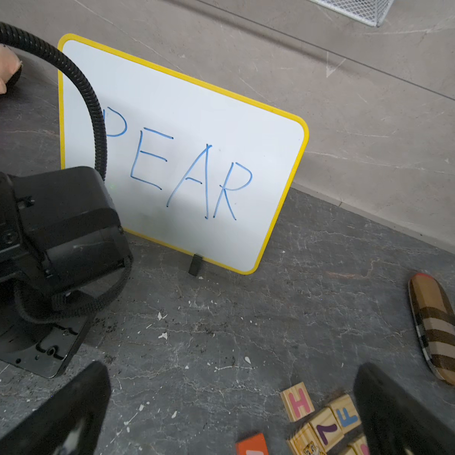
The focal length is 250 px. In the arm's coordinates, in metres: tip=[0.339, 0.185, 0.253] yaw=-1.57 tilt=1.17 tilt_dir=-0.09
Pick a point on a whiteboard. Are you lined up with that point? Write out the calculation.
Whiteboard: at (178, 158)
Going straight down, the gripper lands at: (189, 425)
Gap right in the image ≈ -0.057 m
Gap up in the image ≈ 0.244 m
Image right, in the arm's axes = (cos(yaw), sin(yaw)) = (cos(-1.57), sin(-1.57)) = (0.001, -1.000)
Image up, in the arm's axes = (-sin(yaw), cos(yaw)) = (1.000, 0.001)
Move = gap right × image right + gap up × image up = -0.057 × (0.001, -1.000) + 0.244 × (1.000, 0.001) = (0.244, 0.057) m
Goal = tip + move = (0.339, 0.185) + (0.244, 0.057) = (0.583, 0.242) m
Distance to move = √(0.244² + 0.057²) = 0.251 m
Lined up (within 0.02 m)? 0.251 ≥ 0.02, so no
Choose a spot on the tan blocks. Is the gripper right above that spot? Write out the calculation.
Tan blocks: at (319, 422)
Going straight down, the gripper lands at: (189, 425)
Gap right in the image ≈ 0.148 m
Gap up in the image ≈ 0.006 m
Image right, in the arm's axes = (cos(yaw), sin(yaw)) = (cos(-1.57), sin(-1.57)) = (0.001, -1.000)
Image up, in the arm's axes = (-sin(yaw), cos(yaw)) = (1.000, 0.001)
Move = gap right × image right + gap up × image up = 0.148 × (0.001, -1.000) + 0.006 × (1.000, 0.001) = (0.006, -0.148) m
Goal = tip + move = (0.339, 0.185) + (0.006, -0.148) = (0.345, 0.037) m
Distance to move = √(0.006² + (-0.148)²) = 0.148 m
Lined up (within 0.02 m)? 0.148 ≥ 0.02, so no
